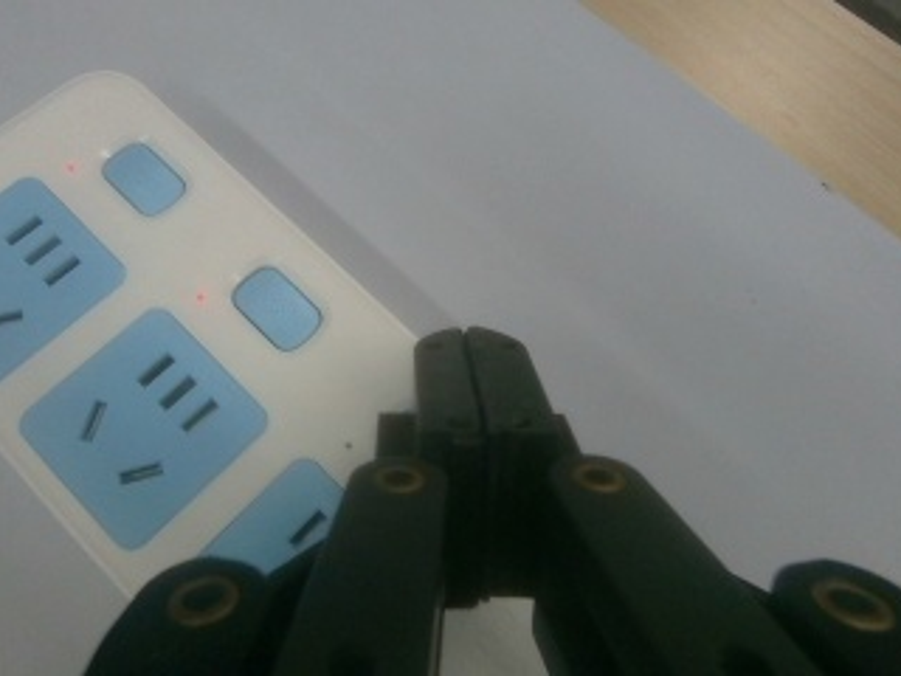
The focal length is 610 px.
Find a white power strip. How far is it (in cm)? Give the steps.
Pixel: (97, 350)
Endpoints: (4, 454), (280, 213)
Size in pixels = sqrt((280 - 4)^2 + (454 - 213)^2) = 366 px
Real size ≈ 7.0 cm
Depth = focal length * real size / size in pixels = 610 * 7.0 / 366 = 11.7 cm
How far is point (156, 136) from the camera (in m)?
0.135
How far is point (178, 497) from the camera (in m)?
0.111
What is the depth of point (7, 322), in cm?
11.9
